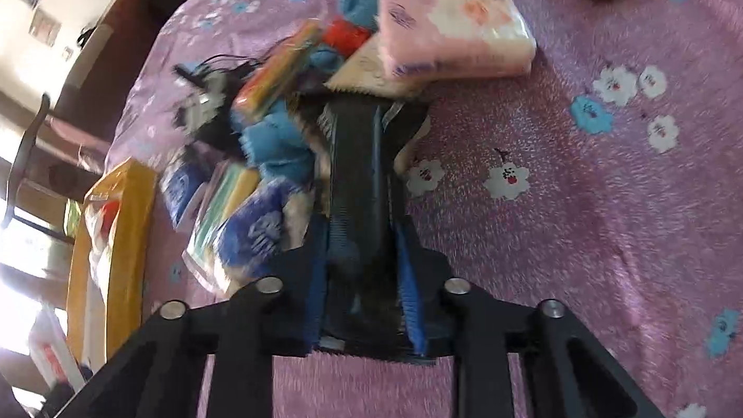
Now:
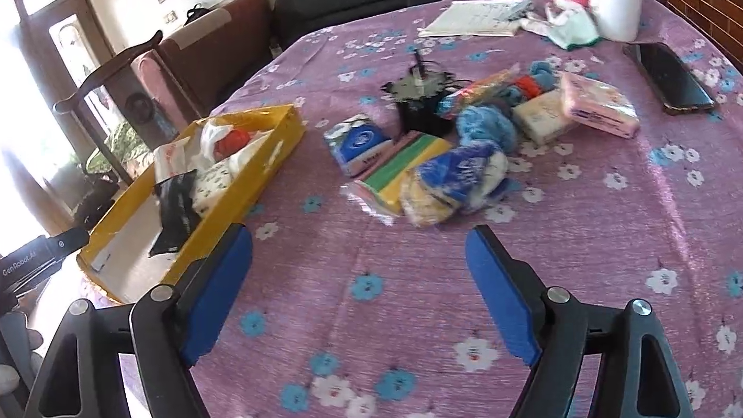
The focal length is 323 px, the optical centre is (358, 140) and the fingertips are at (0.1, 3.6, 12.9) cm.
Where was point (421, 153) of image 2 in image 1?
[229, 198]
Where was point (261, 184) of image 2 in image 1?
[137, 256]
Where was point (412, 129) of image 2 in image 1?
[223, 158]
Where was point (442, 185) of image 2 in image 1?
[239, 264]
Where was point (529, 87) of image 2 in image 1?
[342, 39]
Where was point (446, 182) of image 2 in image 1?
[242, 258]
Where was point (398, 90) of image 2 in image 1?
[190, 116]
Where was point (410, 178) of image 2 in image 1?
[212, 255]
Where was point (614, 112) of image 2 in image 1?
[480, 44]
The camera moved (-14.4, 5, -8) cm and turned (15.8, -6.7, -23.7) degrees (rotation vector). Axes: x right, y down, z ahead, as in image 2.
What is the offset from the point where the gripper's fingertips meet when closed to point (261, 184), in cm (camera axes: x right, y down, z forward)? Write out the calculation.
Same point in image 1: (137, 256)
Lens distortion: too large to triangulate
Depth by eye ≈ 34.3 cm
Right of the camera ≈ -10.7 cm
Down from the camera ≈ 4.8 cm
Offset = (right, down, depth) - fingertips = (-10.7, 4.8, 34.3) - (0.1, 3.6, 12.9) = (-10.8, 1.2, 21.4) cm
Would the fingertips close on that exact spot? no
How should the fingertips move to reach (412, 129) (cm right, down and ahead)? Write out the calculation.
Same point in image 1: (223, 158)
Lens distortion: small
Without the rotation = (223, 158) rotated by (-15.8, 6.7, 23.7) degrees = (247, 197)
Disparity in x = 247 - 412 = -165 px
Pixels from centre = 247 - 358 = -111 px
Depth = (focal length × move right - pixels from centre × move ahead) / disparity = (323 × (-14.4) - (-111) × (-8)) / (-165) = (-4651.2 - 888) / (-165) = -5539.2 / (-165) = 33.6 cm
Right of the camera ≈ 5.8 cm
Down from the camera ≈ -1.1 cm
Offset = (right, down, depth) - fingertips = (5.8, -1.1, 33.6) - (0.1, 3.6, 12.9) = (5.7, -4.7, 20.7) cm
Would the fingertips close on that exact spot? no
